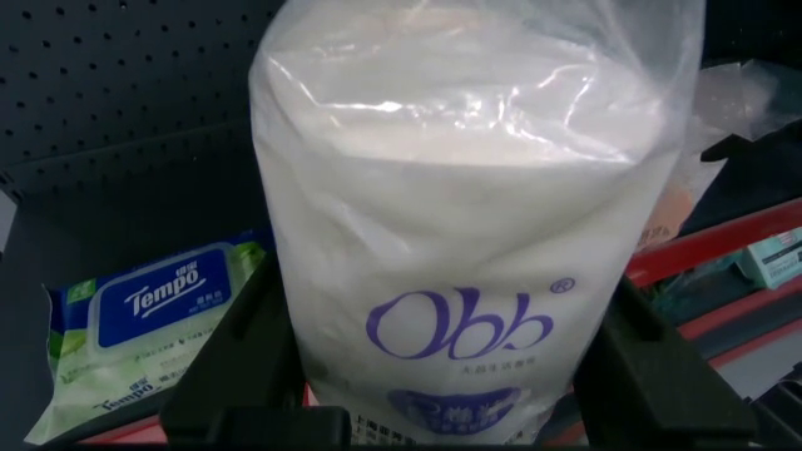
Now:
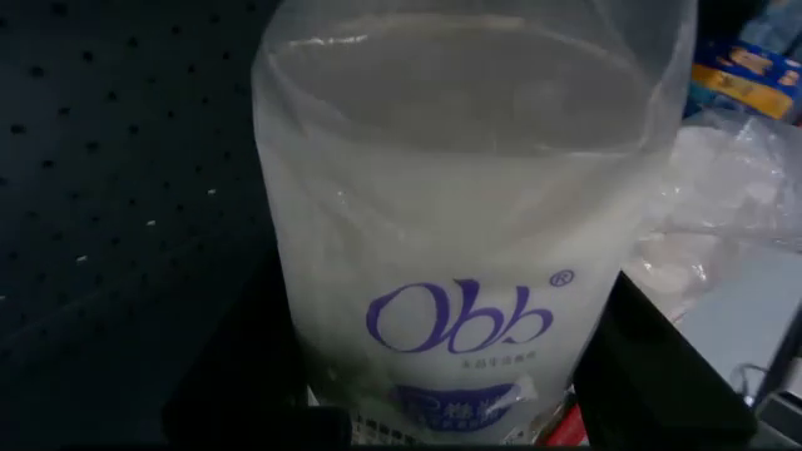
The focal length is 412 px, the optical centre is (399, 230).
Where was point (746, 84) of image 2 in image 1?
out of view
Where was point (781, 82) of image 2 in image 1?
out of view
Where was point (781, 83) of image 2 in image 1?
out of view
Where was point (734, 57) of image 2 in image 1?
out of view
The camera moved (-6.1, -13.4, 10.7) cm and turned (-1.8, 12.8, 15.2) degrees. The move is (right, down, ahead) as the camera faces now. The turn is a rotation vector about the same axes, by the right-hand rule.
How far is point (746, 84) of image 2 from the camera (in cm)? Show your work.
In image 1: out of view, so can't triangulate
Depth ~ 54.0 cm
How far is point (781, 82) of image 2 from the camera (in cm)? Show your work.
In image 1: out of view, so can't triangulate
Depth ~ 54.8 cm
